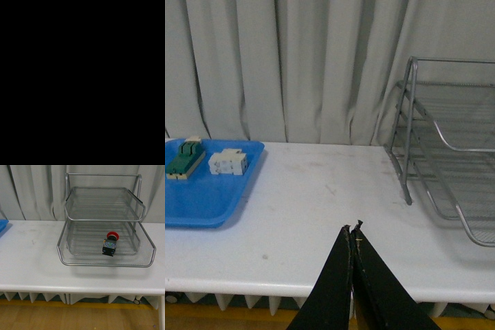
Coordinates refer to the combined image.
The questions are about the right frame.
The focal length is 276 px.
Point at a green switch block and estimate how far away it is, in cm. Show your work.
Location: (185, 158)
Edges: (177, 154), (196, 167)
Size in the image = √((196 - 177)² + (167 - 154)²) = 23 px
Real size ≈ 5.1 cm
Distance = focal length · real size / size in the image = 276 · 5.1 / 23 = 61.2 cm
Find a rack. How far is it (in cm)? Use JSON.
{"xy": [411, 131], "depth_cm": 58.3}
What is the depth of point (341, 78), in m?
0.666
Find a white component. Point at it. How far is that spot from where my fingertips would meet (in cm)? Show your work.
Where the fingertips would meet: pixel (345, 226), depth ≈ 10.2 cm
White component: pixel (227, 163), depth ≈ 62.0 cm
Forward = object depth - fingertip depth = 62.0 - 10.2 = 51.8 cm
Right of the fingertips ≈ -22.2 cm
Down from the fingertips ≈ -3.4 cm
Straight-line distance = √(forward² + right² + down²) = √(51.8² + (-22.2)² + (-3.4)²) = 56.5 cm
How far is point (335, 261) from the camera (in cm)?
7.8
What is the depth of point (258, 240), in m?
0.457
